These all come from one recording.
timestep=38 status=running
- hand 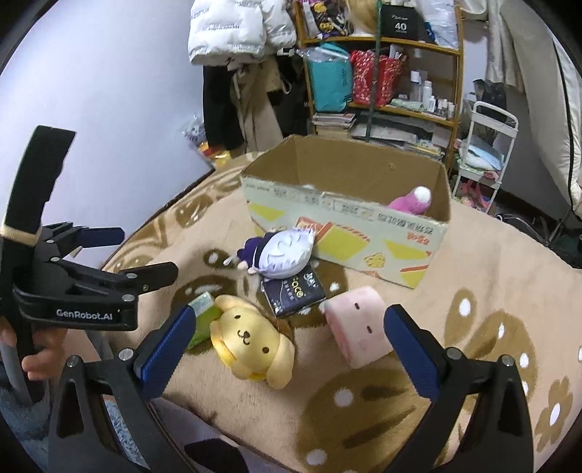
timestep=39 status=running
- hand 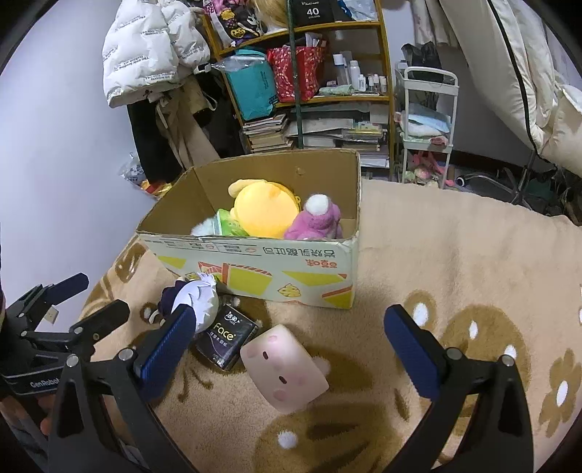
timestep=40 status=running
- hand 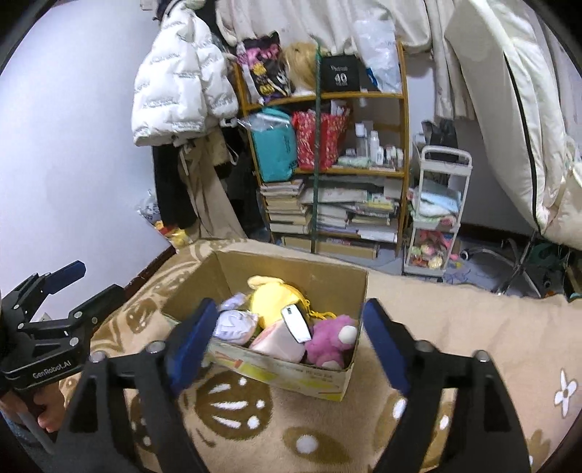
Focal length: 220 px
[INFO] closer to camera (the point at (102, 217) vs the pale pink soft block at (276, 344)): The pale pink soft block at (276, 344).
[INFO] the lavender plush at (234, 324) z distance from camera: 25.2 cm.
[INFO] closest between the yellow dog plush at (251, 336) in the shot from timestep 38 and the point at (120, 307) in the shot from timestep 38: The point at (120, 307) in the shot from timestep 38.
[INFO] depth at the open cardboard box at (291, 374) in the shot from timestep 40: 20.2 cm.
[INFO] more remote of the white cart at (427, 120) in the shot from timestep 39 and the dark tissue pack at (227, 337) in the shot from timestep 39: The white cart.
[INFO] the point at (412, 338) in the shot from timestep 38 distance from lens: 7.4 cm.
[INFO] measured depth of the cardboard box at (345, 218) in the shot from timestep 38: 22.6 cm.
